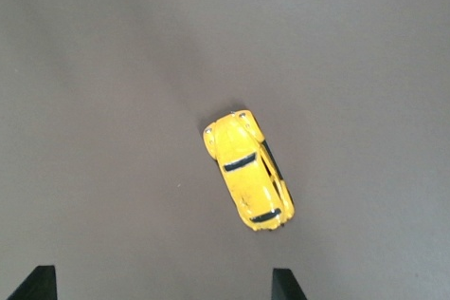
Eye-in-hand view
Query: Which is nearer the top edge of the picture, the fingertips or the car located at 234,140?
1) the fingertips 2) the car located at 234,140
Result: 2) the car located at 234,140
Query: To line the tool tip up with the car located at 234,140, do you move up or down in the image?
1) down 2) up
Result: 2) up
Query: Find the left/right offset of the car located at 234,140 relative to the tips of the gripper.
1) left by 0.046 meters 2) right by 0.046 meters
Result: 2) right by 0.046 meters
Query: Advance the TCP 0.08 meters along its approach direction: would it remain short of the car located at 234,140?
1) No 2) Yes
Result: 2) Yes
